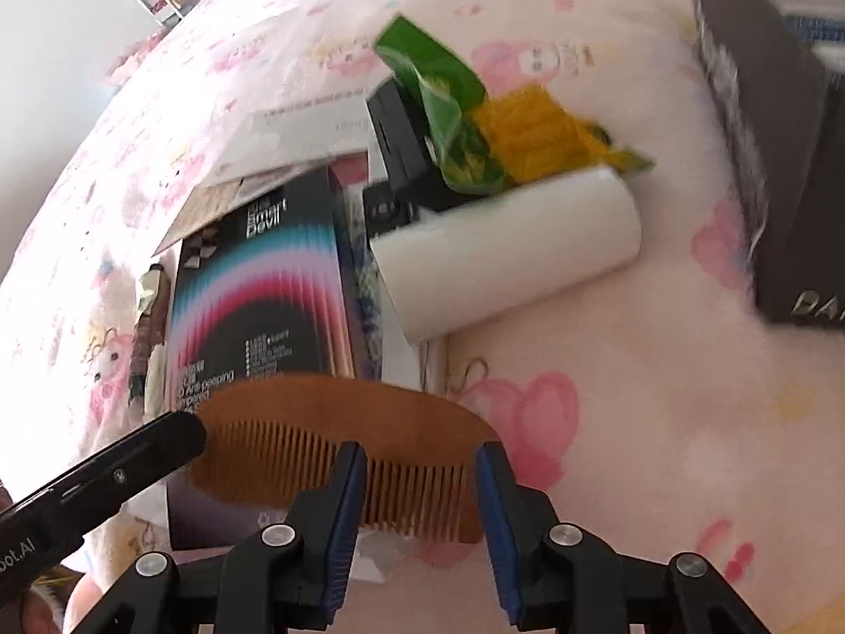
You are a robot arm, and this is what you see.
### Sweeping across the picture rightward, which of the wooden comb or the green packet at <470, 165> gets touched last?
the green packet

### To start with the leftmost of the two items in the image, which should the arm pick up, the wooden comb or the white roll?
the wooden comb

